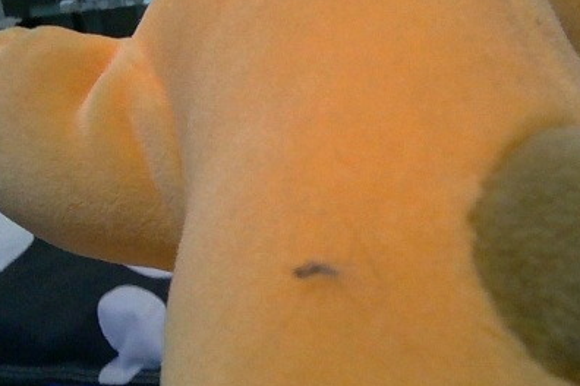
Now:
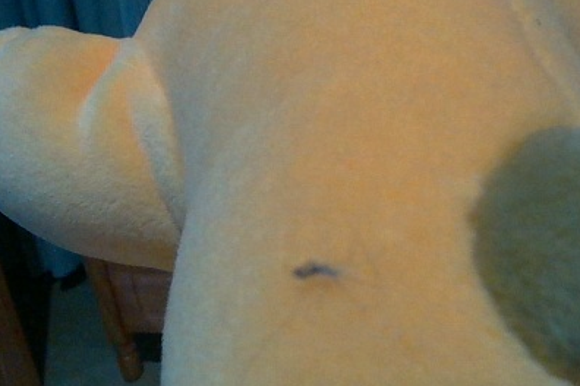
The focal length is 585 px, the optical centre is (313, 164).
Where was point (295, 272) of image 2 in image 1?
moved
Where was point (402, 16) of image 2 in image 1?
moved
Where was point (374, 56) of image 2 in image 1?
moved
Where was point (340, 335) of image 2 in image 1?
moved
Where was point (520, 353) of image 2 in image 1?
moved
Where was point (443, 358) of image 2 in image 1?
moved
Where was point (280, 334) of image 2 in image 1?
moved
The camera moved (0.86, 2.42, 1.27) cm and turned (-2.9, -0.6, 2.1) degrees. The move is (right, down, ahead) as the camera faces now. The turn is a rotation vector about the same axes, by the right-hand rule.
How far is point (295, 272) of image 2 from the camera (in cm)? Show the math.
Same point in image 1: it moved, so can't triangulate
Estimated depth ≈ 6.7 cm
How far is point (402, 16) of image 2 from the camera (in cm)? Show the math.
Same point in image 1: it moved, so can't triangulate
Estimated depth ≈ 7.0 cm
